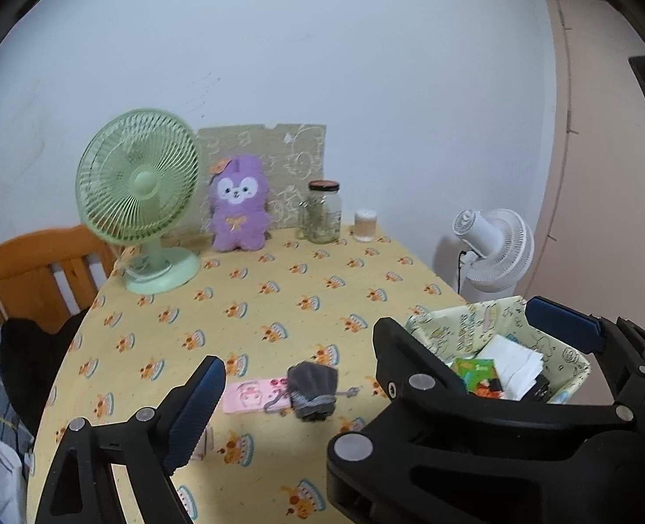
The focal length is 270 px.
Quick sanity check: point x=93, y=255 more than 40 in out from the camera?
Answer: no
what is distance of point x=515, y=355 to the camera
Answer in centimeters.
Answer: 24.0
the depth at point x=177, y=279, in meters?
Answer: 0.459
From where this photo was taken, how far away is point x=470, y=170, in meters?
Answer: 0.794
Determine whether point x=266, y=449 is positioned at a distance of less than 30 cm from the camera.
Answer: yes
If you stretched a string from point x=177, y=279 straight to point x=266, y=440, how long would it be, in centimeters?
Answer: 35.5
